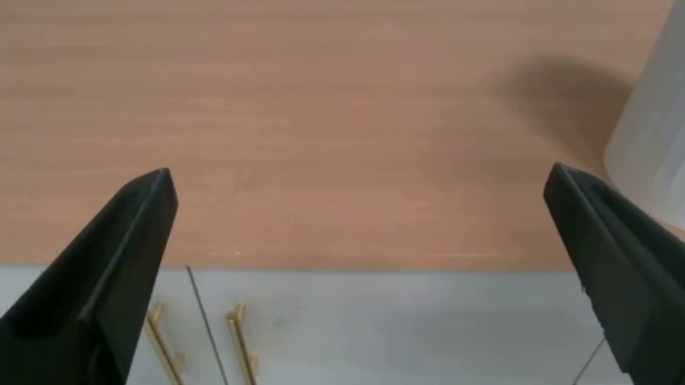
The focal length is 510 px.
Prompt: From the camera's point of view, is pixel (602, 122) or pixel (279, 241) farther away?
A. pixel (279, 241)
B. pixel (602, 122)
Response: B. pixel (602, 122)

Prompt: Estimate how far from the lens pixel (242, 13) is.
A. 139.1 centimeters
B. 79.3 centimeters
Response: B. 79.3 centimeters

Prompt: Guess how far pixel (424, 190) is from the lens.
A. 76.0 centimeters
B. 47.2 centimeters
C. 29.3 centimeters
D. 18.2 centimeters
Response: B. 47.2 centimeters

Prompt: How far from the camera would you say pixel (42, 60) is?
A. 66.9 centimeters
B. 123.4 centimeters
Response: A. 66.9 centimeters

